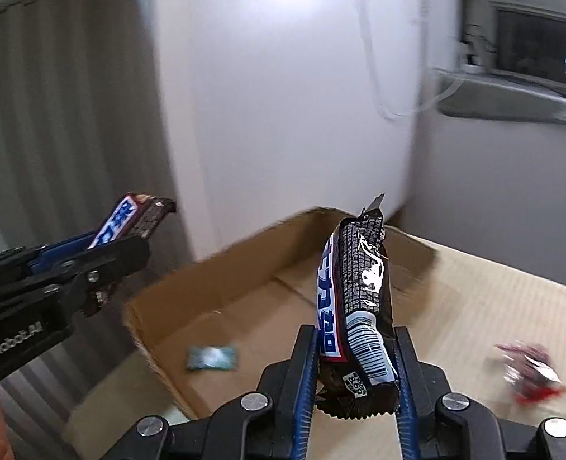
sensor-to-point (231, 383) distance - 26.6cm
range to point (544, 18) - 89.2cm
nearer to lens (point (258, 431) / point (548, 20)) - point (258, 431)
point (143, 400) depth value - 26.3cm
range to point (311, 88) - 44.7cm
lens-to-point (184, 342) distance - 31.0cm
